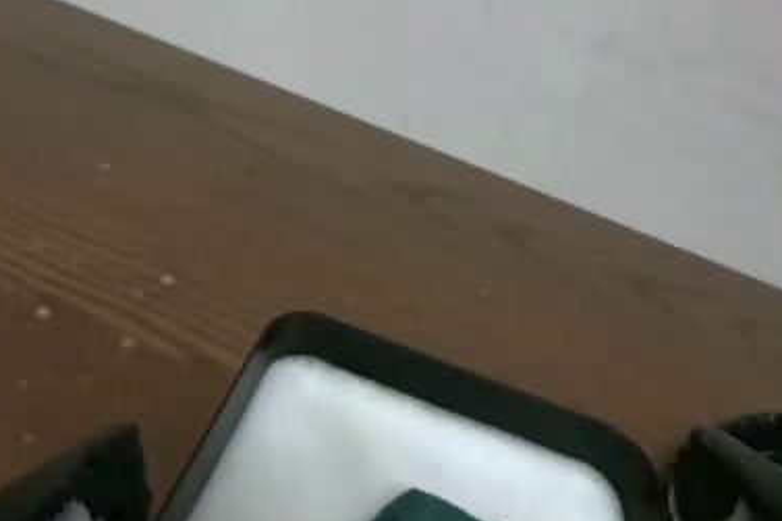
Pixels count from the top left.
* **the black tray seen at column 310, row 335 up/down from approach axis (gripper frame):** down: 0.115 m
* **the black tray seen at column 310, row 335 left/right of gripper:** left
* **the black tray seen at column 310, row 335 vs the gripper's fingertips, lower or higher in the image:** higher
